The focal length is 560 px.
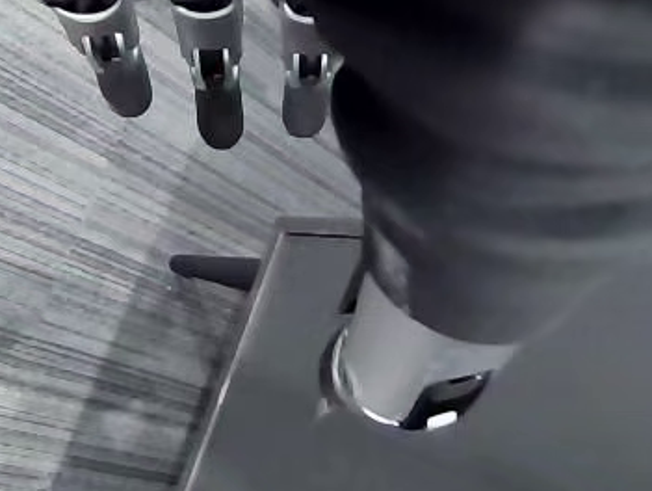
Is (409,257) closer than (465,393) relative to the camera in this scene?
Yes

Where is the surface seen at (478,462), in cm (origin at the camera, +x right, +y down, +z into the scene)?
(7.7, 11.0, 30.1)

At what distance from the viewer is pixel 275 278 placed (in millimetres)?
484

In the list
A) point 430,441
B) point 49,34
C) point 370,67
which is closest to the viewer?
point 370,67

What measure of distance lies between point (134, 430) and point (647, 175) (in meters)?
0.663

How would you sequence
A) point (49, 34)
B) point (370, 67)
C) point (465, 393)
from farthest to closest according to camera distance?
1. point (49, 34)
2. point (465, 393)
3. point (370, 67)

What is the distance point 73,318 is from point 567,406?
0.488 meters

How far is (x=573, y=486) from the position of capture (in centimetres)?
26.9

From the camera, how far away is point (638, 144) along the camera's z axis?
6.2cm

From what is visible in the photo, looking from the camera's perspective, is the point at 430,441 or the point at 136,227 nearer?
the point at 430,441

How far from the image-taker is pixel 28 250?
0.550m

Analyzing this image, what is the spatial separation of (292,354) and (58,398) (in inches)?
12.10

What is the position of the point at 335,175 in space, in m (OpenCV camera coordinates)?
(0.012, -0.101, 0.812)

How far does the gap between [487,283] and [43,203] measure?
572mm

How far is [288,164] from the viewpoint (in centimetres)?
75.5

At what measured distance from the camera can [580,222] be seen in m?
0.070

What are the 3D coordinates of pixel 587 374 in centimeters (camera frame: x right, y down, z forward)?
(12.4, 6.1, 28.0)

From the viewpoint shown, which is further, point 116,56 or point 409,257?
point 116,56

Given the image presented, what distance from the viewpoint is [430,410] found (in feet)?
0.362

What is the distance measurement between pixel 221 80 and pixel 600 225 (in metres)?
0.110

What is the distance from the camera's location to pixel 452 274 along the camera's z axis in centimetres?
8.0

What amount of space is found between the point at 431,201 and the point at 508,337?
0.091ft

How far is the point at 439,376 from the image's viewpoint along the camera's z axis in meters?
0.097
